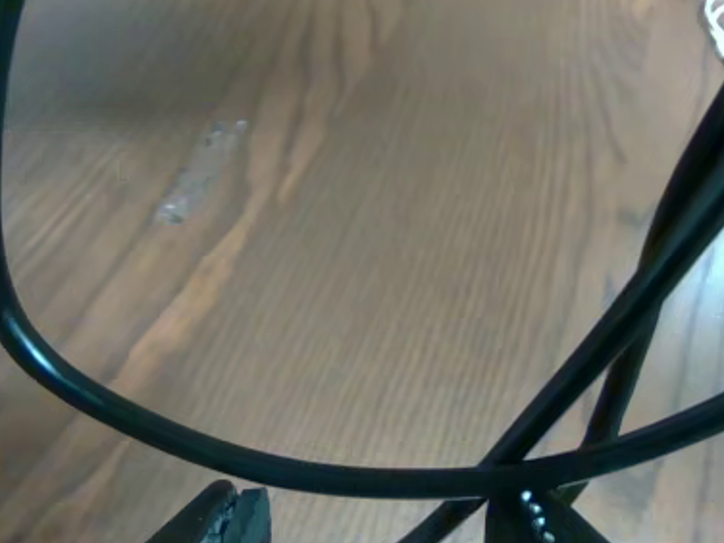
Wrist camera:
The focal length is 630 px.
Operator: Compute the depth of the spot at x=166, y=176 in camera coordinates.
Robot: ~0.324 meters
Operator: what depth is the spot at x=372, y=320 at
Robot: ~0.304 meters
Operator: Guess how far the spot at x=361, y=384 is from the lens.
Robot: ~0.284 meters
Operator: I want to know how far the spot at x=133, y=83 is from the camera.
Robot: ~0.354 meters
